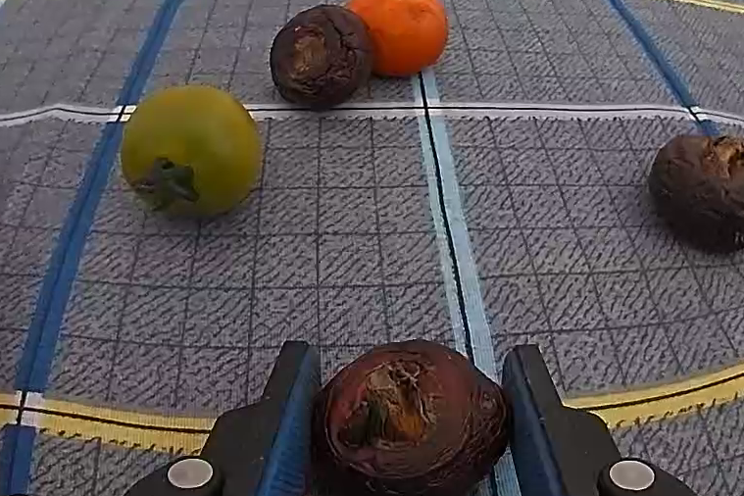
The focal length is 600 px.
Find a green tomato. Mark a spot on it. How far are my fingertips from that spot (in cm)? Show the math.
Where the fingertips would meet: pixel (406, 360), depth: about 13.1 cm
Green tomato: pixel (191, 150), depth: about 13.6 cm
Ahead = object depth - fingertip depth = 13.6 - 13.1 = 0.5 cm
Right of the fingertips: about -5.1 cm
Down from the fingertips: about -4.7 cm
Straight-line distance = sqrt(ahead^2 + right^2 + down^2) = sqrt(0.5^2 + (-5.1)^2 + (-4.7)^2) = 7.0 cm
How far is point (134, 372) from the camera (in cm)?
12.2
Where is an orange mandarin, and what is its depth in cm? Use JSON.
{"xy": [402, 25], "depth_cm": 19.1}
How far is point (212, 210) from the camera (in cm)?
14.5
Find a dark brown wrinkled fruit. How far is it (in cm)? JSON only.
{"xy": [410, 421], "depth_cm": 9.9}
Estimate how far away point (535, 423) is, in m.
0.089
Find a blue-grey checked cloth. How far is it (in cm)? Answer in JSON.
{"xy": [601, 303], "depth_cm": 14.7}
